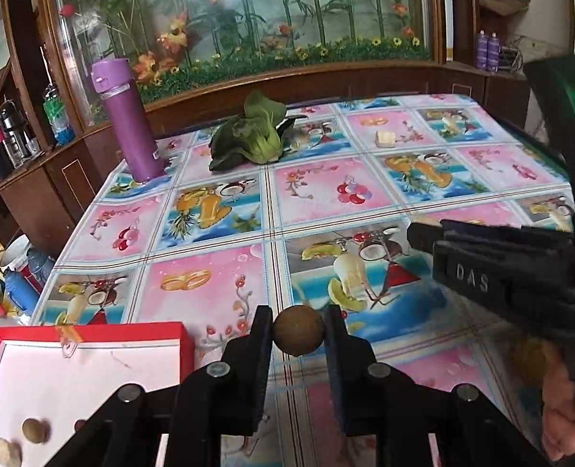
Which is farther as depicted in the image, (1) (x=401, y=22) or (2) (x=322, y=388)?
(1) (x=401, y=22)

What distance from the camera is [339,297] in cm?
23.0

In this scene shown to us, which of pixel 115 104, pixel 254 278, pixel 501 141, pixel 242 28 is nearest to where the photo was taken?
pixel 254 278

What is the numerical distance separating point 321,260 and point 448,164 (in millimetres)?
254

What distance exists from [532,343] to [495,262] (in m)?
0.16

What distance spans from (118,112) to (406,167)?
17.22 inches

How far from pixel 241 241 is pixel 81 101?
1361 mm

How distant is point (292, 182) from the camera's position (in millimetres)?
373

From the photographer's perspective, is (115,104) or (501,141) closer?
(115,104)

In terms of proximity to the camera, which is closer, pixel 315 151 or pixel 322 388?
pixel 322 388

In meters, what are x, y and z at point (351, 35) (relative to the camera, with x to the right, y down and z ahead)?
(0.291, -0.926, 1.121)

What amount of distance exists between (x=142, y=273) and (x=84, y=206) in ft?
4.28

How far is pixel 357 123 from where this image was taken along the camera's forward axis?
0.49 m

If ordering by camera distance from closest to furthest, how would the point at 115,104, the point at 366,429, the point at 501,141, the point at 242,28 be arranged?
the point at 366,429 < the point at 115,104 < the point at 501,141 < the point at 242,28

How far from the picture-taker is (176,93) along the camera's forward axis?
111.9 cm

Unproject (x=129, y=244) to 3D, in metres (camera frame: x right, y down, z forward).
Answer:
(-0.196, 0.013, 0.327)

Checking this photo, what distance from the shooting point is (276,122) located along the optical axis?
0.41 metres

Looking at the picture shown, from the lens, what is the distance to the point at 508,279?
7.6 centimetres

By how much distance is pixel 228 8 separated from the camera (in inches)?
38.03

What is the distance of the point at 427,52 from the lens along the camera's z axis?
3.742 ft

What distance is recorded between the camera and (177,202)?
1.245 feet

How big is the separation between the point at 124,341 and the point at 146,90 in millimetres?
1250

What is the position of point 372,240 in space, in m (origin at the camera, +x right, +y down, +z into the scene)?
(0.081, 0.006, 0.272)
